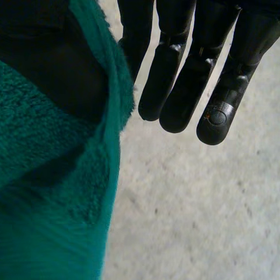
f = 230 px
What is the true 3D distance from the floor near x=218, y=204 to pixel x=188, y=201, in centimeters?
9 cm.

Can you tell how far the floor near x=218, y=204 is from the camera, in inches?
24 in.

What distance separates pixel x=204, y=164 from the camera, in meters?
0.64 m.

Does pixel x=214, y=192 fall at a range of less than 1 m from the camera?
Yes.

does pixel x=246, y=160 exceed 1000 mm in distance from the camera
No.

